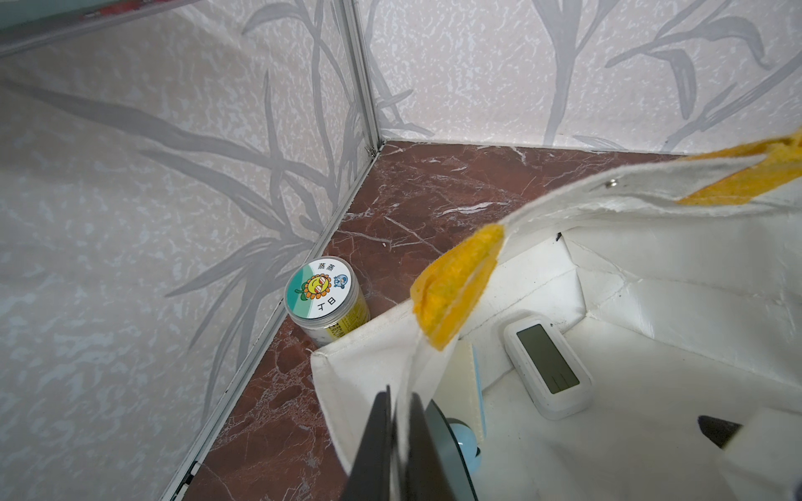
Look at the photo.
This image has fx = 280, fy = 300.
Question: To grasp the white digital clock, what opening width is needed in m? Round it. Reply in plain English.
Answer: The width of the white digital clock is 0.06m.

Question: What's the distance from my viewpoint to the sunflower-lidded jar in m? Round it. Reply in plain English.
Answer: Relative to the camera, the sunflower-lidded jar sits at a depth of 0.30m.

